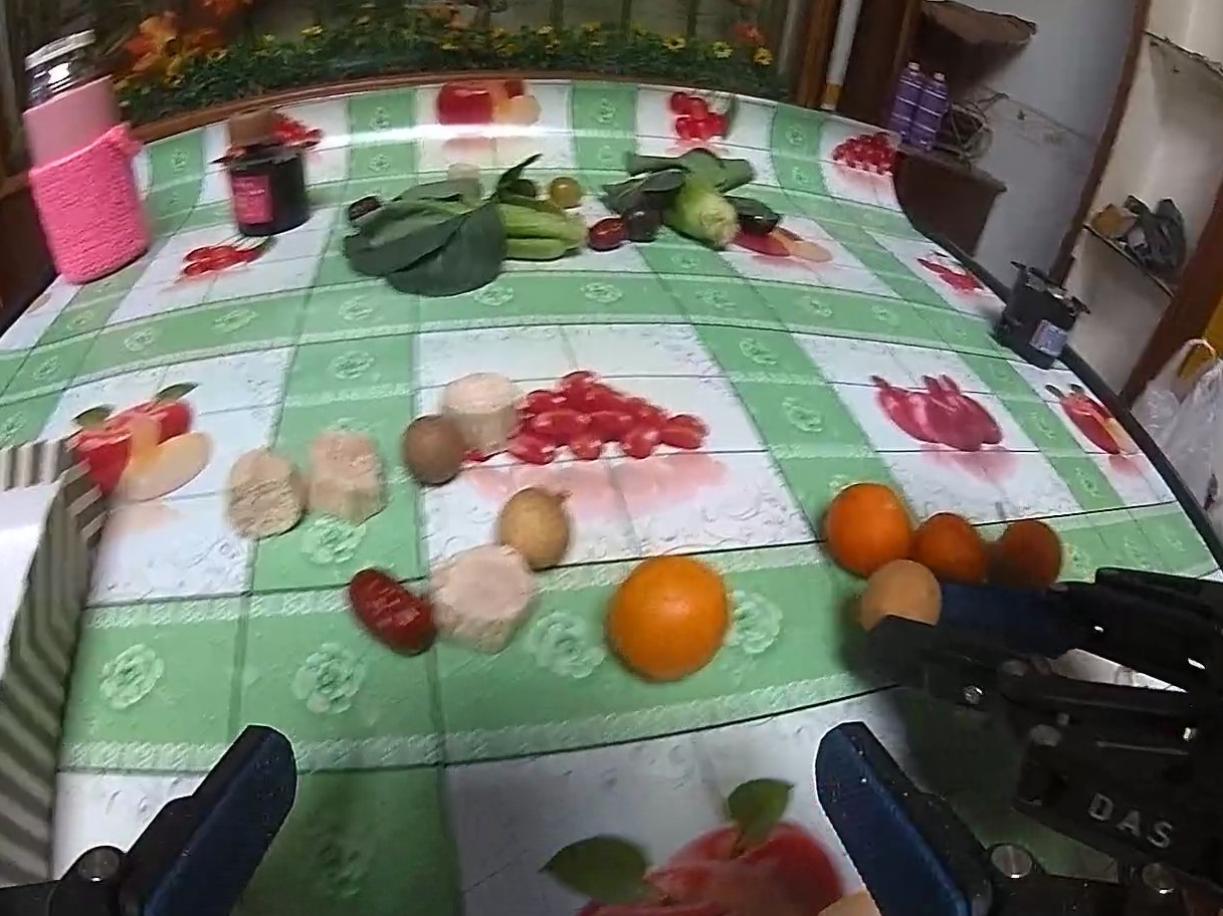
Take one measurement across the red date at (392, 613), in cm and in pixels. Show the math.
Physical size ≈ 2.9 cm
Opposite edges: (350, 581), (431, 643)
Size in pixels = √((431 - 350)² + (643 - 581)²) = 102 px
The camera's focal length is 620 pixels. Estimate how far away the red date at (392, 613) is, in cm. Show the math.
Depth = focal length × physical size / size in pixels = 620 × 2.9 / 102 = 17.6 cm
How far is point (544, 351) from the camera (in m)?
0.271
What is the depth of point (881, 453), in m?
0.248
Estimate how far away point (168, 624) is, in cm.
16.9
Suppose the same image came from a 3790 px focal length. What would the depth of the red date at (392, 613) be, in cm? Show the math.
Depth = focal length × physical size / size in pixels = 3790 × 2.9 / 102 = 107.8 cm
